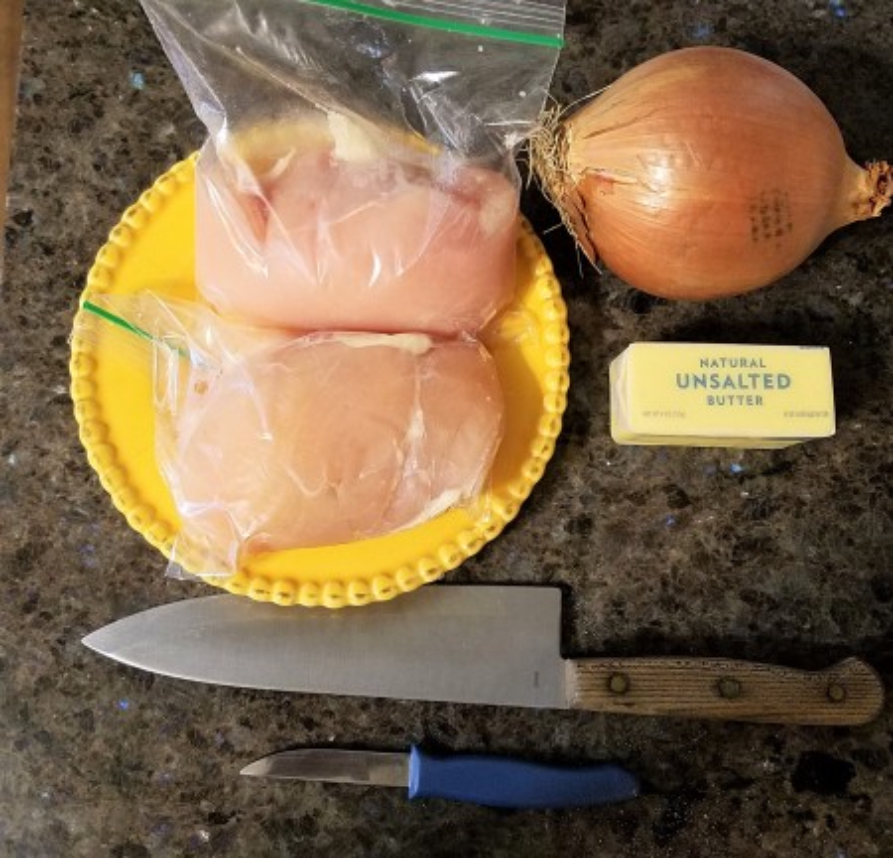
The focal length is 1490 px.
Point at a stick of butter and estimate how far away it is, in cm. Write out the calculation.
Pixel: (721, 396)
Opposite edges: (612, 396), (832, 394)
Apparent size = √((832 - 612)² + (396 - 394)²) = 220 px
Physical size ≈ 8.1 cm
Depth = focal length × physical size / apparent size = 1490 × 8.1 / 220 = 54.9 cm
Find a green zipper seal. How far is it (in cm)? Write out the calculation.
Pixel: (129, 326)
Opposite edges: (82, 302), (189, 356)
Apparent size = √((189 - 82)² + (356 - 302)²) = 120 px
Physical size ≈ 4.6 cm
Depth = focal length × physical size / apparent size = 1490 × 4.6 / 120 = 57.1 cm
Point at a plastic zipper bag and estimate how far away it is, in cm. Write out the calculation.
Pixel: (302, 428)
Opposite edges: (80, 332), (493, 455)
Apparent size = √((493 - 80)² + (455 - 332)²) = 431 px
Physical size ≈ 15.9 cm
Depth = focal length × physical size / apparent size = 1490 × 15.9 / 431 = 55.0 cm
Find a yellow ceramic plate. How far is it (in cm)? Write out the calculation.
Pixel: (330, 567)
Opposite edges: (72, 360), (540, 475)
Apparent size = √((540 - 72)² + (475 - 360)²) = 482 px
Physical size ≈ 18.9 cm
Depth = focal length × physical size / apparent size = 1490 × 18.9 / 482 = 58.4 cm
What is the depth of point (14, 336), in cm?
61.3
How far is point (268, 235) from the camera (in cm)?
54.7
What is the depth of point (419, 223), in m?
0.546
